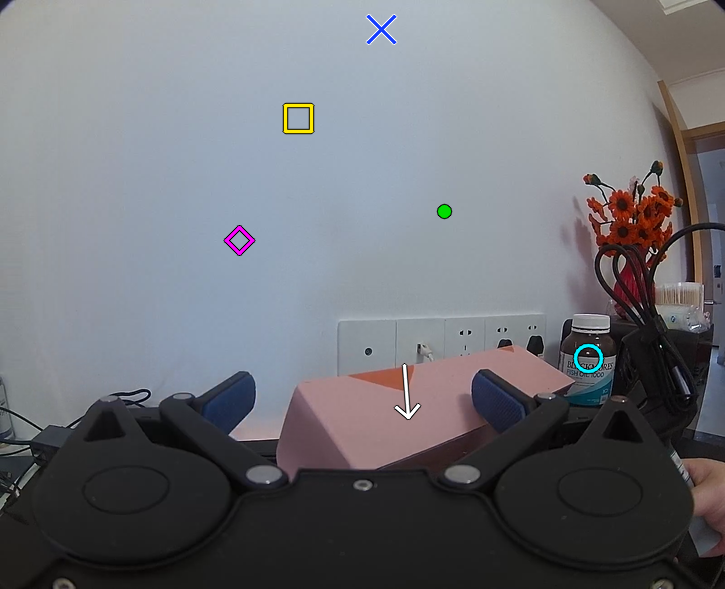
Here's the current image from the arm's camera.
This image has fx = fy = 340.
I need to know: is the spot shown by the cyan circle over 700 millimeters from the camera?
nope
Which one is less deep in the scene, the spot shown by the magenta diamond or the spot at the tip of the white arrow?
the spot at the tip of the white arrow
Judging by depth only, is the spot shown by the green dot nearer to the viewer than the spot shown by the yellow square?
nope
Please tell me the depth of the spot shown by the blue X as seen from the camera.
485 millimeters
